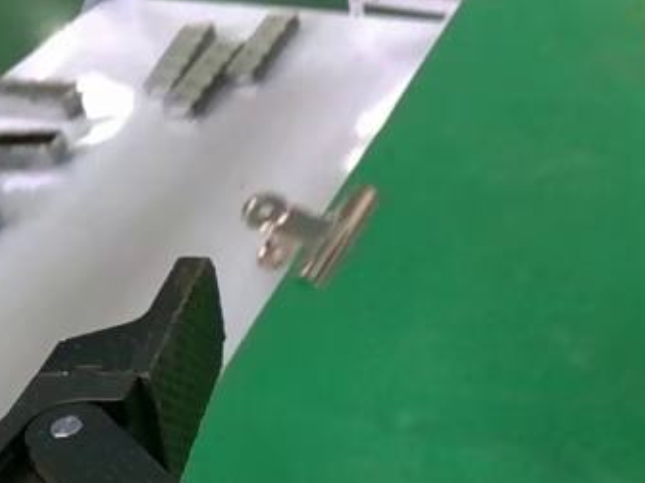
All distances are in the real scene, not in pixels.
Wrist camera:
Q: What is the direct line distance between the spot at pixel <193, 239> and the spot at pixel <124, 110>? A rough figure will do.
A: 21cm.
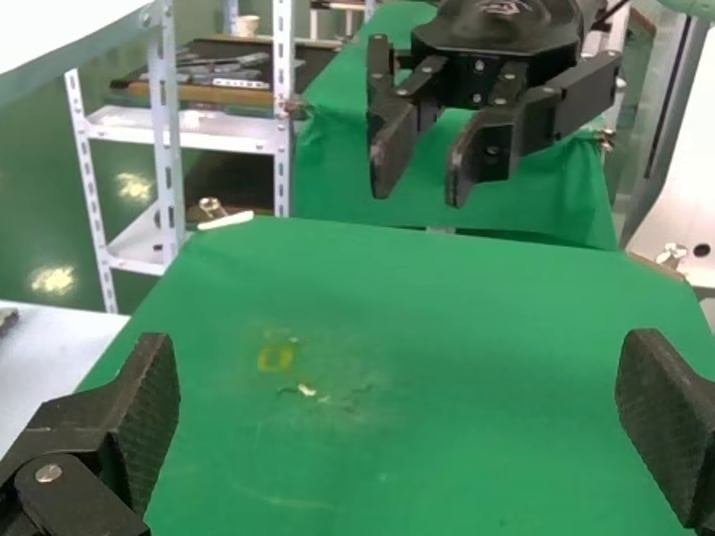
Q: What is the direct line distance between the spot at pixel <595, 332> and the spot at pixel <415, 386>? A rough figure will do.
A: 22cm.
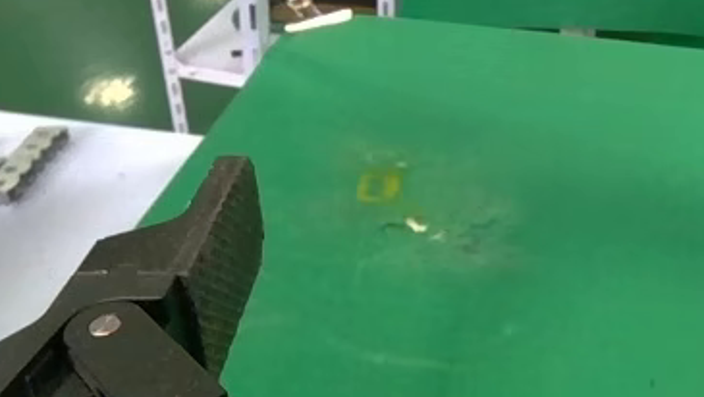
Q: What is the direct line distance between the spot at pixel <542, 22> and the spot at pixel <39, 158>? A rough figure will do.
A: 79cm.
